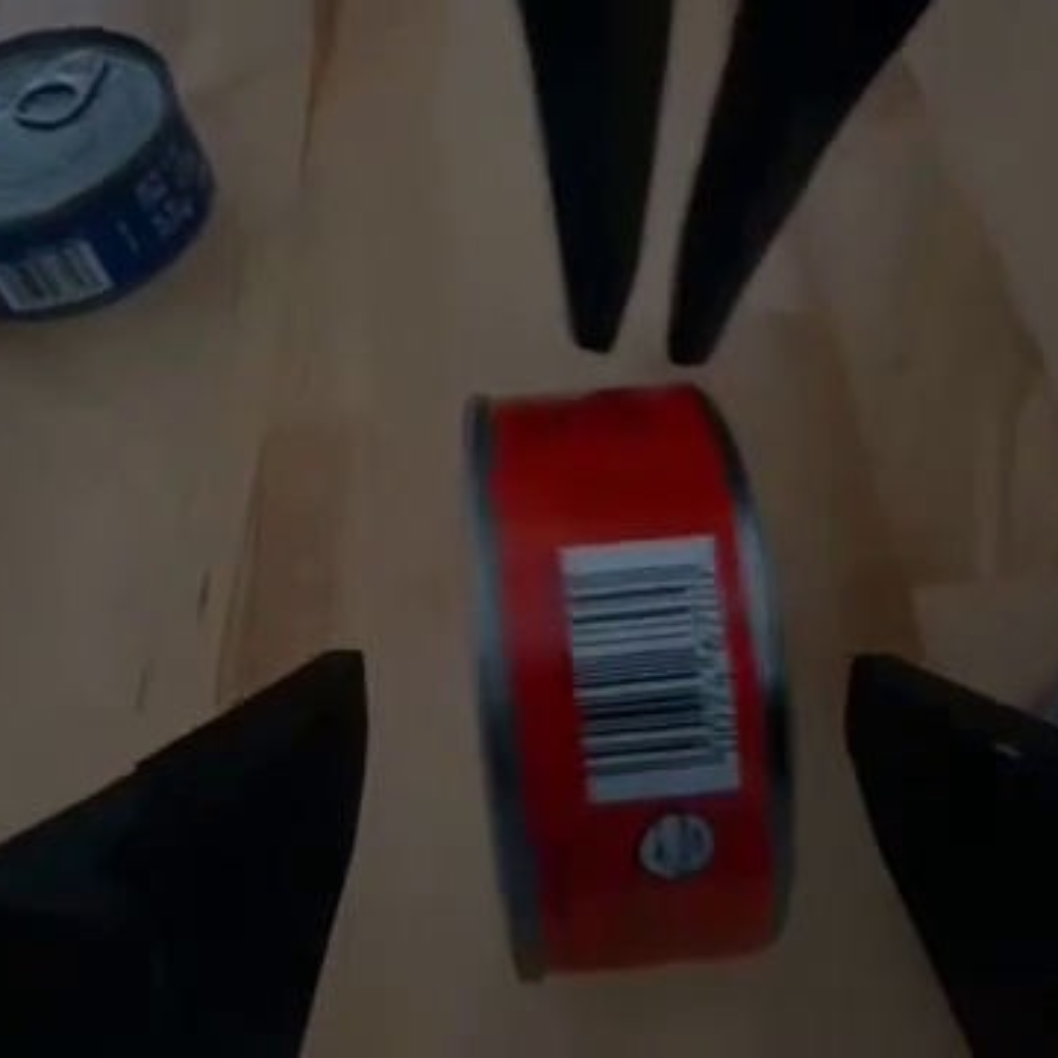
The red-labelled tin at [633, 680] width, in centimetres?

~3.4 centimetres

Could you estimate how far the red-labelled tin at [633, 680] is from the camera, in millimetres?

~105 millimetres

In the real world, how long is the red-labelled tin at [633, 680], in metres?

~0.072 metres

